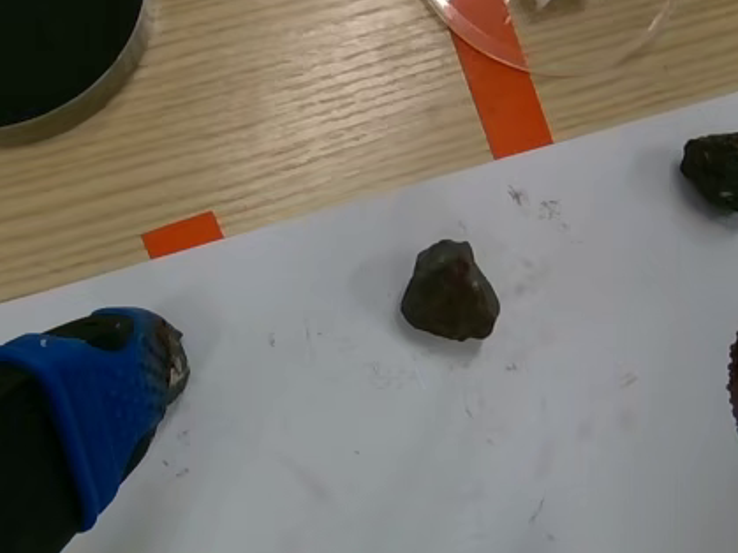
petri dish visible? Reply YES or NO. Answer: YES.
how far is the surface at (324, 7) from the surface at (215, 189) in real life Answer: That's roughly 63 millimeters.
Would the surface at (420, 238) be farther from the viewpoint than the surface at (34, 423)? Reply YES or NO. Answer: YES.
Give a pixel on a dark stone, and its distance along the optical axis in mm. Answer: (450, 293), 179 millimeters
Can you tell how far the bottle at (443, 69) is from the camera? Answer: I don't see a bottle.
